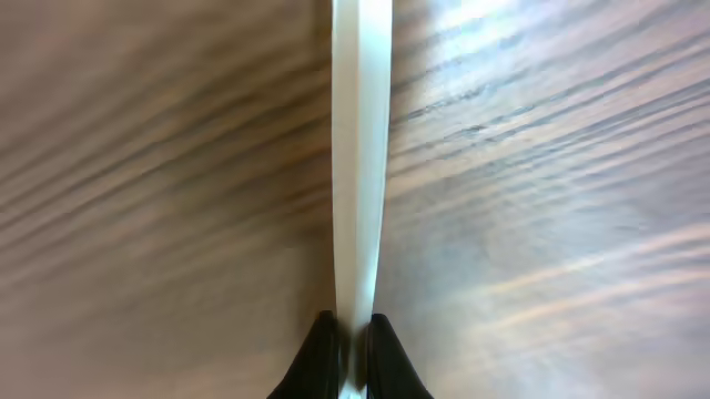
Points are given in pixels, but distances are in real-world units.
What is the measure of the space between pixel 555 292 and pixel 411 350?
52 millimetres

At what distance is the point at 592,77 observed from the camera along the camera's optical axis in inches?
3.45

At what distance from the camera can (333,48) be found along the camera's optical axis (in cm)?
8.8

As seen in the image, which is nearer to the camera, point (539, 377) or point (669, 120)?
point (669, 120)

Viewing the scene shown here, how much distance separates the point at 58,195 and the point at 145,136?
3.8cm

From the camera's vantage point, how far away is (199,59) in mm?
91

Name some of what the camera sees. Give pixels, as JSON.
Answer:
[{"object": "thin white utensil", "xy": [361, 166]}]

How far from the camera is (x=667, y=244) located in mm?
105

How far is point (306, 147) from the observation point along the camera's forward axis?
3.91 inches

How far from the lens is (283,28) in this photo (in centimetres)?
8.7

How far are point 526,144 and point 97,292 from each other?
0.481ft

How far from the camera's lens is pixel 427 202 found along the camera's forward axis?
4.09 inches

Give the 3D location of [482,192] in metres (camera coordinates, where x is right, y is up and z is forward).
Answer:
(0.036, 0.002, 0.102)

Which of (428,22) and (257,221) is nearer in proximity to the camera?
(428,22)

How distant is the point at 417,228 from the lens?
0.107m

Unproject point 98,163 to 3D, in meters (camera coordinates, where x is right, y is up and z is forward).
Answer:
(-0.076, 0.011, 0.105)

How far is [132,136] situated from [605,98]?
12.6 cm

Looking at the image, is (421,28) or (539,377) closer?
(421,28)
